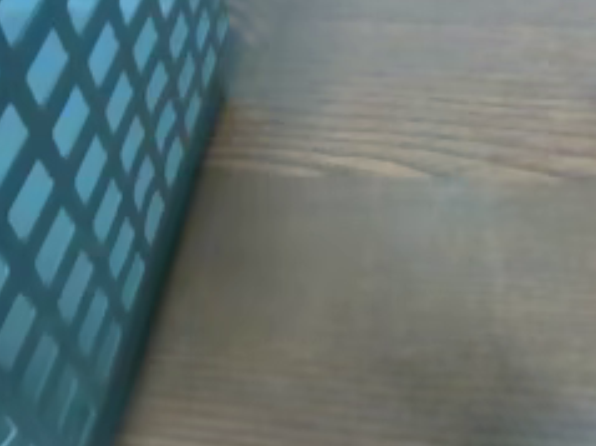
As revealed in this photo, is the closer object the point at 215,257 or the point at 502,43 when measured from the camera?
the point at 215,257

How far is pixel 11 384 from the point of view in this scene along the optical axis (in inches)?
10.92

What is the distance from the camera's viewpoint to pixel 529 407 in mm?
350

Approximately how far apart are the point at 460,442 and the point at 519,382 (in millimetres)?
41

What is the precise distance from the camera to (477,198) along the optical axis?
0.435 m

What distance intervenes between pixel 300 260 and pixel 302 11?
0.212 m

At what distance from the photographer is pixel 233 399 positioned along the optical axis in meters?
0.380

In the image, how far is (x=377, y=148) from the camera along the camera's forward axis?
47.2 cm

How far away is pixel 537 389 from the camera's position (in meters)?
0.355

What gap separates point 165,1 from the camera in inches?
15.30

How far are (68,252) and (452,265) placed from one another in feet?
0.612

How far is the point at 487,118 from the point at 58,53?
261 mm

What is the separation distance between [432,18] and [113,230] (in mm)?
290

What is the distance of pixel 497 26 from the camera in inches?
20.87

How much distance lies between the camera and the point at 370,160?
0.466m

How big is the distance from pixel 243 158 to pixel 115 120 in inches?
5.78

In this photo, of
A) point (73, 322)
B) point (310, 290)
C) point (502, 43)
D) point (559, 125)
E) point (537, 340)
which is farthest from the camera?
point (502, 43)

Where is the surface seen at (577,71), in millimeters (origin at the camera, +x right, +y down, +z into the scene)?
(173, -96, 492)

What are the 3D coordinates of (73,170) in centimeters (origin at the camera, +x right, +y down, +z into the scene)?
(-7.6, -1.7, 30.9)

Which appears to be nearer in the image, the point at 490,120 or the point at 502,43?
the point at 490,120

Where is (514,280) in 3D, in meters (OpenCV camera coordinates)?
(0.109, 0.028, 0.396)

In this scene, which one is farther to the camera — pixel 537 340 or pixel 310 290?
pixel 310 290

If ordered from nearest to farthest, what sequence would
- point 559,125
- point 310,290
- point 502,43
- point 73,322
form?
point 73,322
point 310,290
point 559,125
point 502,43
